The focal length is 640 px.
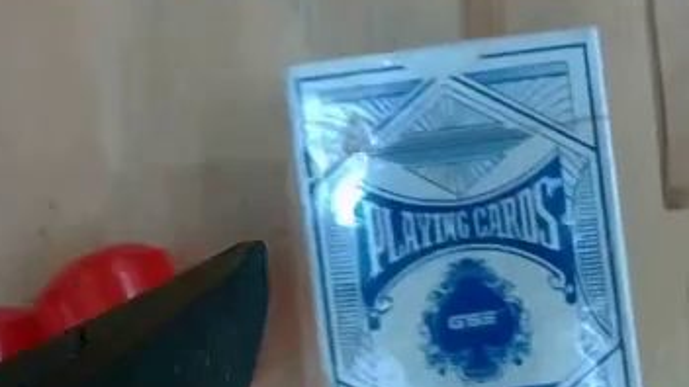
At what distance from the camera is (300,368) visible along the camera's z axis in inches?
6.07

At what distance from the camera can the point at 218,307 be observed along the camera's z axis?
0.299ft

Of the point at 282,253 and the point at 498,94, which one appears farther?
the point at 282,253

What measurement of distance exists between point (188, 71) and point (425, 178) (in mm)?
64

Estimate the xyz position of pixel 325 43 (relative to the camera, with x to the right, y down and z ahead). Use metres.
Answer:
(-0.004, -0.035, 0.151)

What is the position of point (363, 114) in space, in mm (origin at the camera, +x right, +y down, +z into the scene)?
(4, -16, 132)

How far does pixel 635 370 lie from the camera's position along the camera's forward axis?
0.12m

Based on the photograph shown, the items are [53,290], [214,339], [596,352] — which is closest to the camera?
[214,339]

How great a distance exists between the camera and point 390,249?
13.2 centimetres

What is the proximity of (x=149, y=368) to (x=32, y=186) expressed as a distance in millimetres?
103

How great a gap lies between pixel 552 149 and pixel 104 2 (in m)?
0.11

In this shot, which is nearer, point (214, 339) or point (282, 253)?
point (214, 339)

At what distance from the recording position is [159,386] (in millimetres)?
79

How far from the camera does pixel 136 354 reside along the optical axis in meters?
0.07

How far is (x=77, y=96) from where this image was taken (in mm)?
161

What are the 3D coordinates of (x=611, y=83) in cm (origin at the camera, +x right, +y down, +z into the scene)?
(6.2, -2.6, 14.1)

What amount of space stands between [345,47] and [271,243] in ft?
0.16

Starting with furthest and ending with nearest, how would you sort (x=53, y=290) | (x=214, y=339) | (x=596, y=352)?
(x=53, y=290), (x=596, y=352), (x=214, y=339)

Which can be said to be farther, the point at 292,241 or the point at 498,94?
the point at 292,241

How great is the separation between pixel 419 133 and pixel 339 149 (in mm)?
17

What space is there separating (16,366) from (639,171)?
125 millimetres

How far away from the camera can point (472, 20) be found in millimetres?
146

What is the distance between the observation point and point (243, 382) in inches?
3.96
